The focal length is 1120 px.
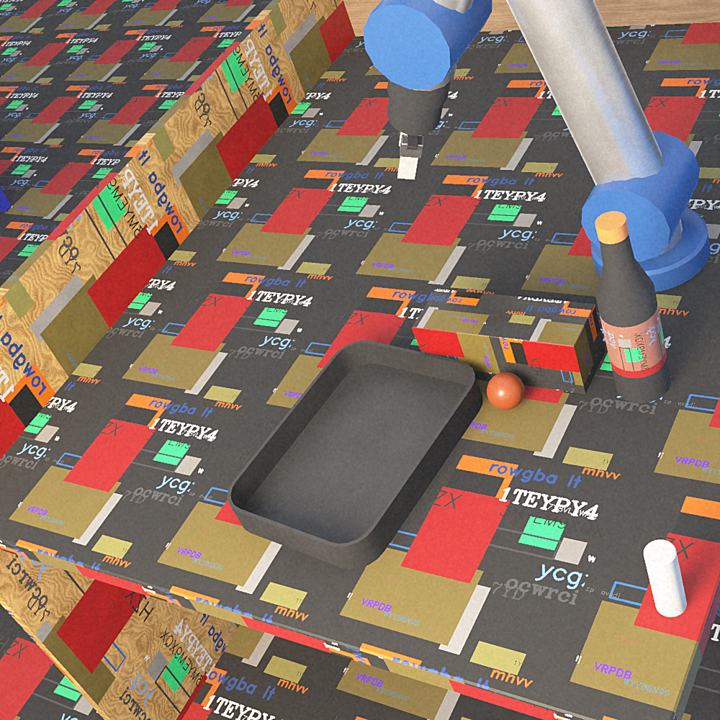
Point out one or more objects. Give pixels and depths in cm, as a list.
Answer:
- box (514, 337): 125.4 cm
- tray (356, 452): 130.5 cm

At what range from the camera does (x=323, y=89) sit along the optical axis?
1.98m

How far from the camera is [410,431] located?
51.27 inches

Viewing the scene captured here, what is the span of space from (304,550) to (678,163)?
618 millimetres

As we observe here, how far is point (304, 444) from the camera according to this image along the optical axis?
1341 millimetres

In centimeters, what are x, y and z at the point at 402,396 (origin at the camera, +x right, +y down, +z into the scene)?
(5.2, 4.4, 134.9)

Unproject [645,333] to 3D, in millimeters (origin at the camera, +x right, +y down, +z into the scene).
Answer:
(296, -28, 1161)

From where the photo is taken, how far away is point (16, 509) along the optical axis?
1.42 metres

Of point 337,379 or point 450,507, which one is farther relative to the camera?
point 337,379

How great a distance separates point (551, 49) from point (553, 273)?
1.069ft

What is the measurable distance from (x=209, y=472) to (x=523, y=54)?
92.8cm

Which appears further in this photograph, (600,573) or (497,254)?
(497,254)

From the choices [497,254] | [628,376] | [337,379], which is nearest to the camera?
[628,376]

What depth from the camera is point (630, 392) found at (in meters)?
1.22

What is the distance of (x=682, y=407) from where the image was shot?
1.21 metres

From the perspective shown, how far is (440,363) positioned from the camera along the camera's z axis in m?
1.33

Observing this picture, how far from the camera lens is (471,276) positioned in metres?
1.48

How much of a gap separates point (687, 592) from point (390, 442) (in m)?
0.39
